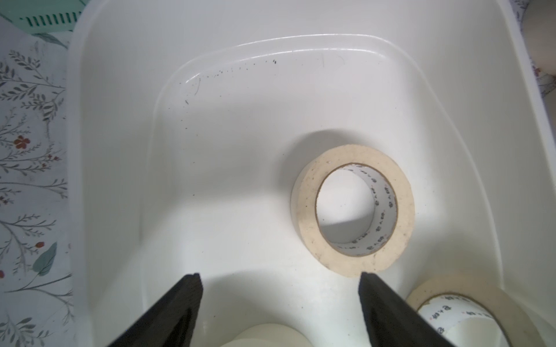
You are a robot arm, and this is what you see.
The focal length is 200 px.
1. Should a hand pushing the roll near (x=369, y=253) toward the gripper rest on its right side, camera's view?
Options: no | yes
yes
2. After spinning the image half a turn, is the roll on the left-hand side?
Options: no | yes
yes
